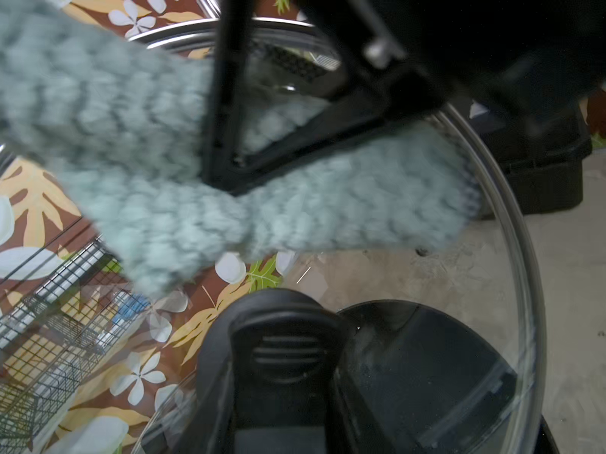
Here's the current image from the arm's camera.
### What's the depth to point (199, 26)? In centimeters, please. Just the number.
12.2

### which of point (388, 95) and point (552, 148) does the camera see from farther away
point (552, 148)

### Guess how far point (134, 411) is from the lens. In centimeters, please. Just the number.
49.7

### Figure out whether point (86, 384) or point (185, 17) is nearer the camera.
point (86, 384)

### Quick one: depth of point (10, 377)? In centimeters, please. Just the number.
37.9

